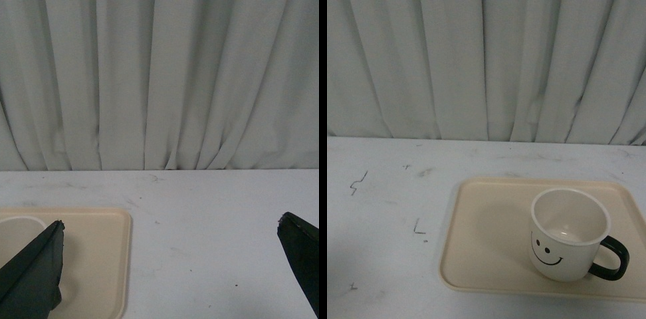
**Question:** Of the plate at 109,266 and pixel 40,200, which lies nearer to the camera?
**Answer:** The plate at 109,266.

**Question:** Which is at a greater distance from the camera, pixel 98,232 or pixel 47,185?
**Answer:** Pixel 47,185.

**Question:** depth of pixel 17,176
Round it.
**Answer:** 61 centimetres.

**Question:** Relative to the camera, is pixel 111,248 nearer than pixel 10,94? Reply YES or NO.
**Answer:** YES.

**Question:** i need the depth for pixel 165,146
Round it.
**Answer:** 60 centimetres.

